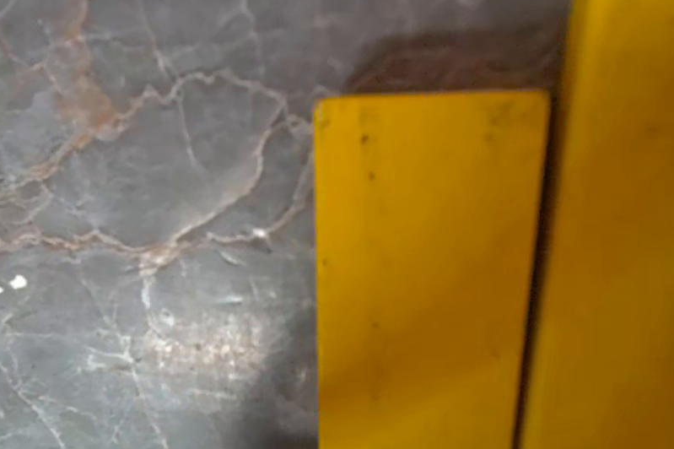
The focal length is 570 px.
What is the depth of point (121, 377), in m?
0.12
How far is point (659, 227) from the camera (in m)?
0.07
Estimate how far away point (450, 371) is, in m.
0.08
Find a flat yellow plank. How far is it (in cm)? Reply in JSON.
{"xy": [423, 359], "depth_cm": 8.1}
